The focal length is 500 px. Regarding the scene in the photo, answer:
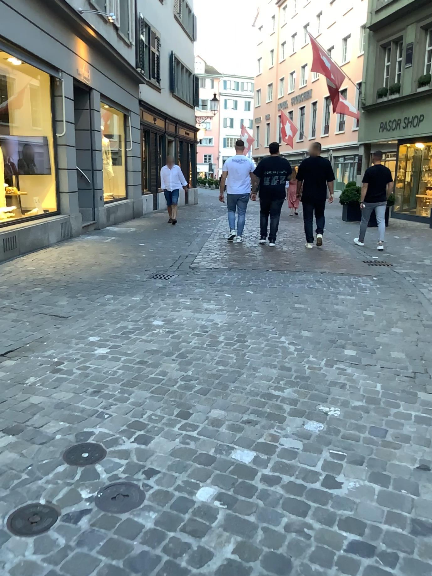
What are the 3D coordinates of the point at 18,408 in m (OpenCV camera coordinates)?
(-1.02, 0.62, 2.60)

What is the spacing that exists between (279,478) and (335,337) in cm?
195

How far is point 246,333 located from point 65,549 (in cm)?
239

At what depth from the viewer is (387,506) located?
6.26 feet

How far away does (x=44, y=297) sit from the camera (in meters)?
4.85

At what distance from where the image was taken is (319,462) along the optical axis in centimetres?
218

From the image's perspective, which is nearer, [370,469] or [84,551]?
[84,551]

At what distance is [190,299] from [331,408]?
7.50 ft

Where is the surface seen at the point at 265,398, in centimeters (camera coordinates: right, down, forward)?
(27, 61, 278)

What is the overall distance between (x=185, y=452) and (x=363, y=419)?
0.96 metres

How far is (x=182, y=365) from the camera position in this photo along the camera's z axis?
127 inches

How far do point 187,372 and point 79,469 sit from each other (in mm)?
1114

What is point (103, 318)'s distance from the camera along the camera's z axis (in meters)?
4.18

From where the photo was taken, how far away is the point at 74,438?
231cm

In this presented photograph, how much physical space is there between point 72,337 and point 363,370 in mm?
2083

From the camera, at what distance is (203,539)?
1.70 meters

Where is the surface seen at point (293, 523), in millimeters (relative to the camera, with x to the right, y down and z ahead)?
(275, 837, 1796)

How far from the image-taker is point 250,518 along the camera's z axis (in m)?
1.81

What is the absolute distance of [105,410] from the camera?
8.47 feet
